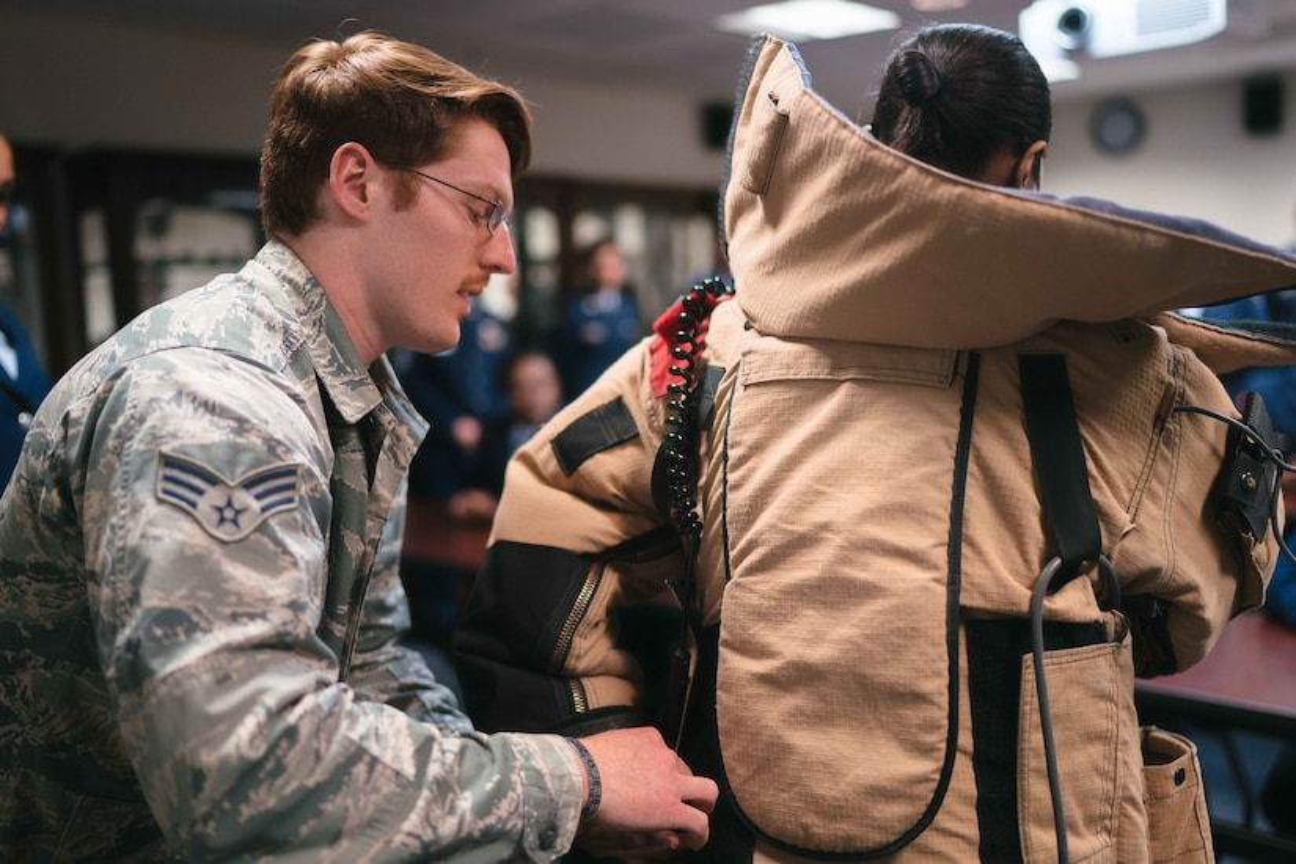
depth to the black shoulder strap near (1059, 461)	1.22 m
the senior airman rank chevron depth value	1.13 m
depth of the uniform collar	1.34 m
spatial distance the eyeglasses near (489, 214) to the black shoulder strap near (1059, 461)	0.52 m
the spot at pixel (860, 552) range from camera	1.22 m
